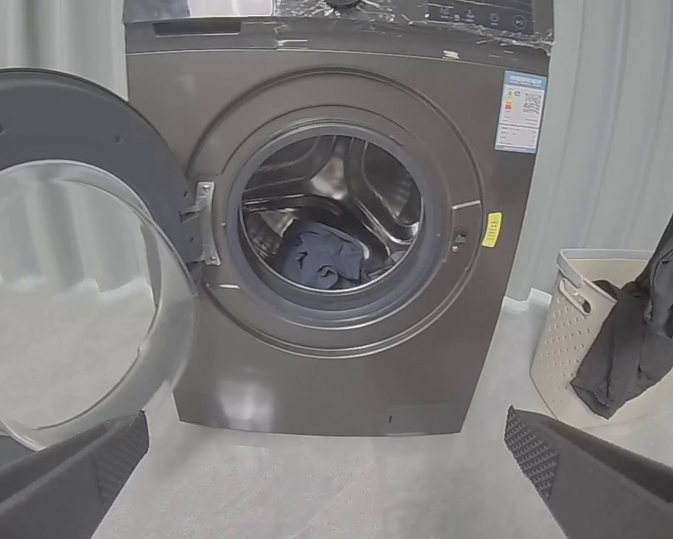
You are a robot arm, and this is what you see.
The camera is separated from pixel (289, 37) by 42.7 centimeters.
As for pixel (247, 320) and the machine @ (332, 203), the farther away is the machine @ (332, 203).
In this photo, of the cream laundry basket @ (584, 322) and pixel (512, 387), the more distant one is pixel (512, 387).
